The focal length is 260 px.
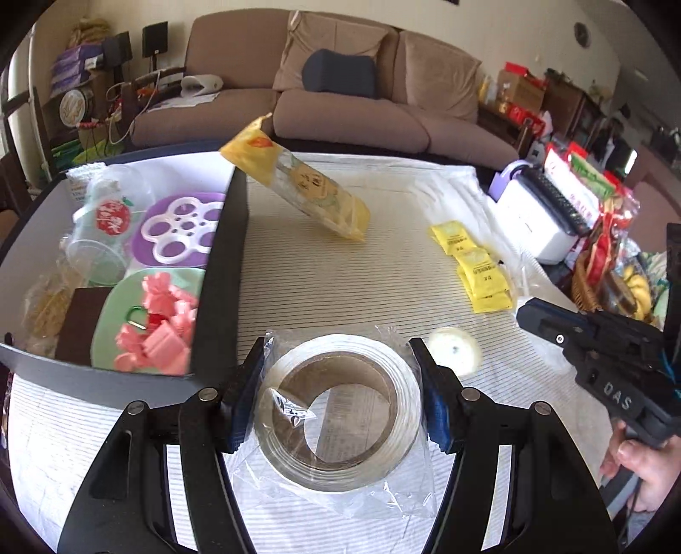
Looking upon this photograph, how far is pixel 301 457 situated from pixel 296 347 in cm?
3.9

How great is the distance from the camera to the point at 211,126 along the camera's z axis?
2.503 feet

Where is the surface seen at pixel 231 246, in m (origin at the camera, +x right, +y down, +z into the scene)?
(-0.094, -0.024, 0.217)

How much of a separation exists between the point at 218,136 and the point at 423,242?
2.764 feet

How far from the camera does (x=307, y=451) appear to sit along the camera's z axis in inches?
2.80

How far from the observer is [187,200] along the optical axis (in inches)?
11.33

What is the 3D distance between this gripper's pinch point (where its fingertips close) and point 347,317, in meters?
0.145

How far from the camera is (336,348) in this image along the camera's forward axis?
0.090m

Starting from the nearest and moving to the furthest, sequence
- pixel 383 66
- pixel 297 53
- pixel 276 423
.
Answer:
pixel 276 423 → pixel 297 53 → pixel 383 66

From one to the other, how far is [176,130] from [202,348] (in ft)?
3.251

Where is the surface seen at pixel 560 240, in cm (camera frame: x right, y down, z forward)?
(40.7, -6.2, 35.1)

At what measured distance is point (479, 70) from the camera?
1.283 metres

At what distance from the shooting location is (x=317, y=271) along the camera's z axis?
0.309 m

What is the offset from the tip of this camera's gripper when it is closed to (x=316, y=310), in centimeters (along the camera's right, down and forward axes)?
(-2.3, 0.2, 14.4)

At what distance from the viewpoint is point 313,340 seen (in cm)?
9.2

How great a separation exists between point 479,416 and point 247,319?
0.233 metres

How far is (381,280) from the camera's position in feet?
1.038

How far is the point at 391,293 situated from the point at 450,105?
1.502 m

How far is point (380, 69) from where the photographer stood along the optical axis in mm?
1143

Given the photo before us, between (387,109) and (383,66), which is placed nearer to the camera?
(387,109)

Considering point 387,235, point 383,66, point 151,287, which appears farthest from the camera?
point 383,66

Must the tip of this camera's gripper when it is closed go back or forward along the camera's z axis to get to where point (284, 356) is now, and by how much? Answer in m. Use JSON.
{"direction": "back", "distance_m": 0.043}

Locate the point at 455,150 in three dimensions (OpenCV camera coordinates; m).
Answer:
(0.527, -0.560, 1.011)

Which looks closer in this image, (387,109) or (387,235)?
(387,235)

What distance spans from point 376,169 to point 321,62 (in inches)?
36.49

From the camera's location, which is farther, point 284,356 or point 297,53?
point 297,53

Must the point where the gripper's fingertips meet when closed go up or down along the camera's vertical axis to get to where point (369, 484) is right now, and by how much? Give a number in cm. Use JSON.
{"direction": "down", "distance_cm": 3.3}
